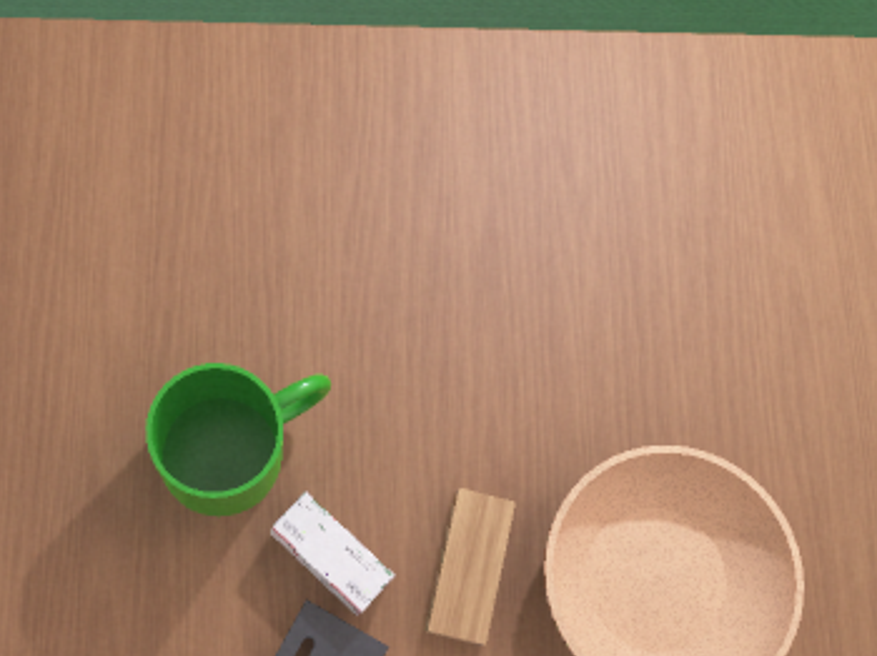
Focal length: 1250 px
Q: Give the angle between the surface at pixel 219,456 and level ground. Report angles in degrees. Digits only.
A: 0
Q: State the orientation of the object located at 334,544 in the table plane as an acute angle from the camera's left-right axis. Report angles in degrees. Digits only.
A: 42
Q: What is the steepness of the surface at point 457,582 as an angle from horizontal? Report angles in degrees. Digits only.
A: 0
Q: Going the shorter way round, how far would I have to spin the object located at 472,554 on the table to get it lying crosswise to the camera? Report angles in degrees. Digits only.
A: 77
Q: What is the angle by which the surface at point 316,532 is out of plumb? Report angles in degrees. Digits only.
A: 90
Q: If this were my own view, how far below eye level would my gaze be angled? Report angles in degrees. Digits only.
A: 73
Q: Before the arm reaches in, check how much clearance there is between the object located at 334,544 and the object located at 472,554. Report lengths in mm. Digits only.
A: 27
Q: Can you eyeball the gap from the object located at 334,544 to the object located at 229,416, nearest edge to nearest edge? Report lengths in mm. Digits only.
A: 18
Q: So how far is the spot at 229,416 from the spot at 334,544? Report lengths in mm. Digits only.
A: 105
